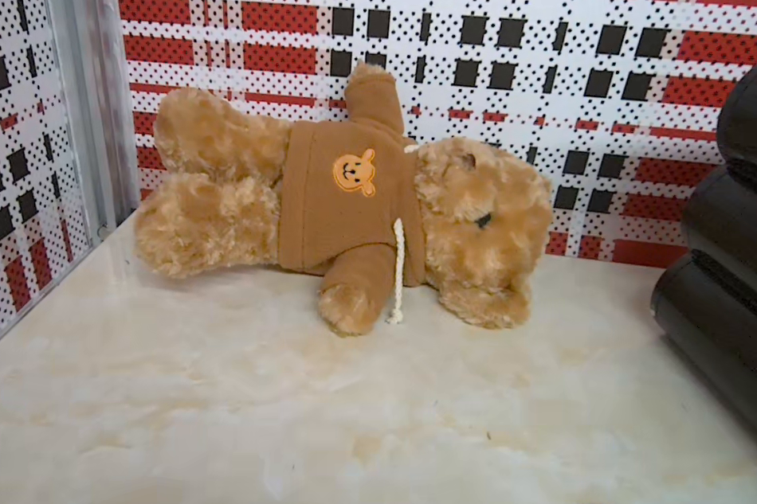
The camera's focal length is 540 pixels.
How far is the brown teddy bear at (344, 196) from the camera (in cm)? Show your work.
Real size: about 28.1 cm
Opposite edges: (158, 149), (543, 247)
Size in pixels = sqrt((543 - 158)^2 + (247 - 149)^2) = 397 px
Depth = focal length * real size / size in pixels = 540 * 28.1 / 397 = 38.2 cm
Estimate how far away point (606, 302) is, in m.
0.41
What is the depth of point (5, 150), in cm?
41.3
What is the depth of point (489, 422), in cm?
30.1
